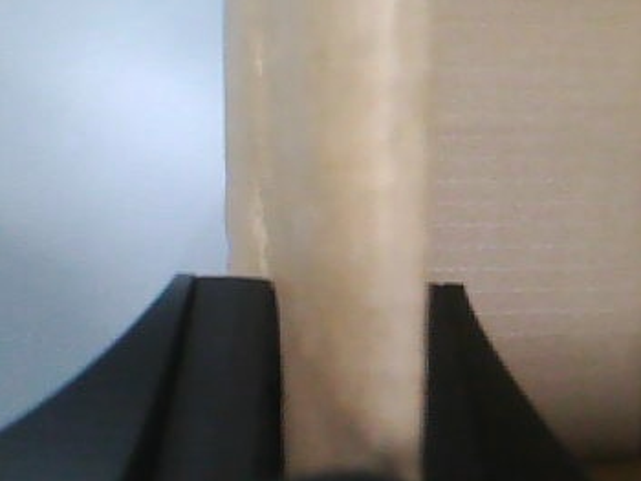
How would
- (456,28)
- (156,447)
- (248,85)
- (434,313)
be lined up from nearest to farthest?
(156,447) < (434,313) < (248,85) < (456,28)

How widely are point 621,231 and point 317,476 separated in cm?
25.1

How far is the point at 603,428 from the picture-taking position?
1.048 feet

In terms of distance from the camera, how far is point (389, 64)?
7.6 centimetres

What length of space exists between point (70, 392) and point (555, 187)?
0.248m

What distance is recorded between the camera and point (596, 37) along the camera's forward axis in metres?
0.305

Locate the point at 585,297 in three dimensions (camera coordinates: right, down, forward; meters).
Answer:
(0.090, 0.019, 0.315)

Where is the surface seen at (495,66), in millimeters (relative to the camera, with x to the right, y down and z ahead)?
(59, -58, 300)

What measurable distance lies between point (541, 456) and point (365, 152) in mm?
32

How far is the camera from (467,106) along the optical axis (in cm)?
30.1

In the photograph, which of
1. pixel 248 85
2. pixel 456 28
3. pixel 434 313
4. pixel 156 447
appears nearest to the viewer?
pixel 156 447

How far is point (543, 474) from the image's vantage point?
82mm

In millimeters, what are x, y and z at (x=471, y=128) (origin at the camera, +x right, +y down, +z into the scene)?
(51, -38, 302)

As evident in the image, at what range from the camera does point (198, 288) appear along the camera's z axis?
0.109 meters

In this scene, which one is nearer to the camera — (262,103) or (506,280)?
(262,103)

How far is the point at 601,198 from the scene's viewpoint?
1.022 feet

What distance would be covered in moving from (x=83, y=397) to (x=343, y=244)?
0.090ft

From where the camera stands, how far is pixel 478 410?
90 mm

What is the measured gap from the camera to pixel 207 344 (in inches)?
3.85

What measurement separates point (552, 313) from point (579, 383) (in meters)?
0.025

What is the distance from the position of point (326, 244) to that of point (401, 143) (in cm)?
1.3

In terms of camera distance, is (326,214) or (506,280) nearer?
(326,214)

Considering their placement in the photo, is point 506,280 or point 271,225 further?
point 506,280
